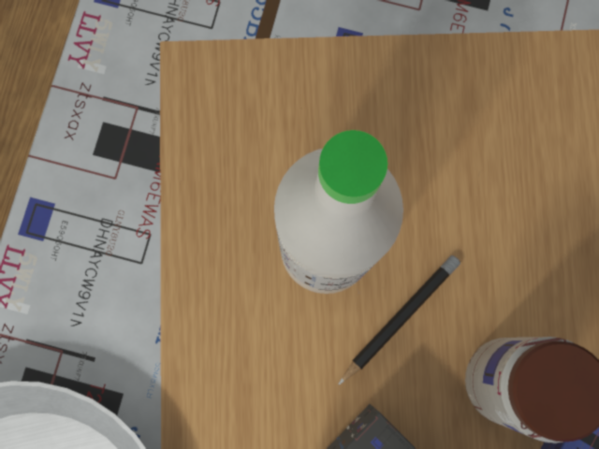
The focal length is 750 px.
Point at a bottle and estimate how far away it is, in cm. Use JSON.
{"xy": [337, 212], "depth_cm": 37.0}
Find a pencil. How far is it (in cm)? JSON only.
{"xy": [401, 316], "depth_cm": 60.7}
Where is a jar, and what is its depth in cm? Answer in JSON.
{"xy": [536, 386], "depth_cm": 48.0}
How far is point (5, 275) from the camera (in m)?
0.62
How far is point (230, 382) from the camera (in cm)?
60.9
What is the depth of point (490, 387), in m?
0.52
